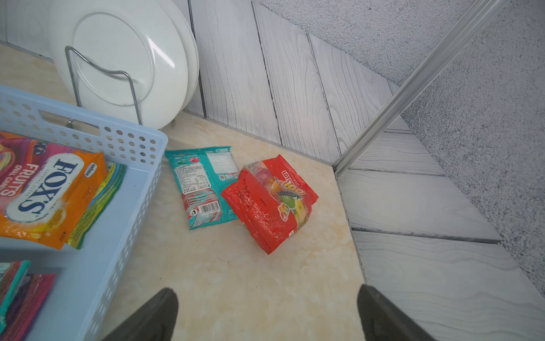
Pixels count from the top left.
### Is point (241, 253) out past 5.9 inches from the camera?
yes

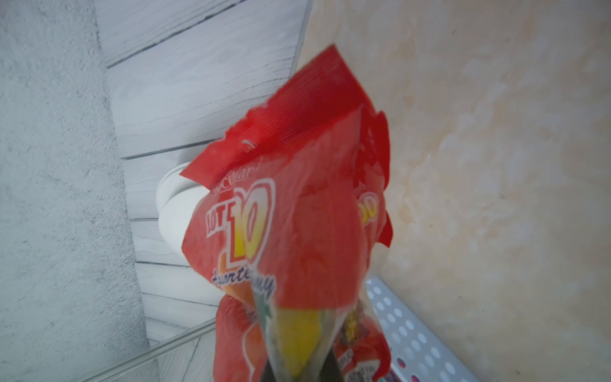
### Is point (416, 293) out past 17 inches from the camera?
no

